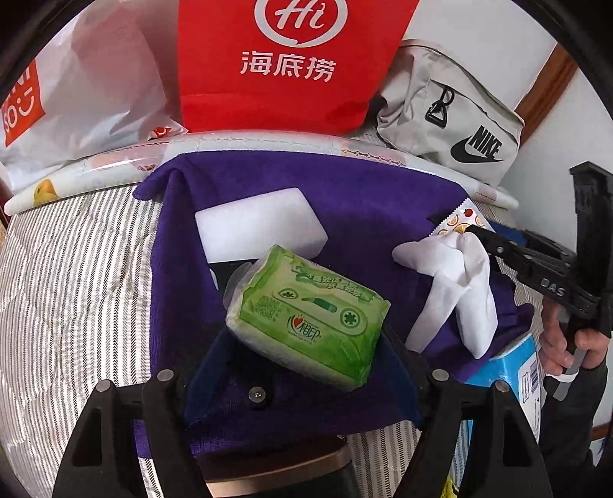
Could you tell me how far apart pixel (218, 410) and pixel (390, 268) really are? 6.9 inches
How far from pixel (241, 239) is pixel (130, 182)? 5.6 inches
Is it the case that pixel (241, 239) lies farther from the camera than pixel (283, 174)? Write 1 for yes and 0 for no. 0
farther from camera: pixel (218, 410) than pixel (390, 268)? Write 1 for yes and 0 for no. 0
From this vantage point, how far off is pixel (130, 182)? 6.6 inches
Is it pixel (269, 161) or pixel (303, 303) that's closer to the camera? pixel (303, 303)
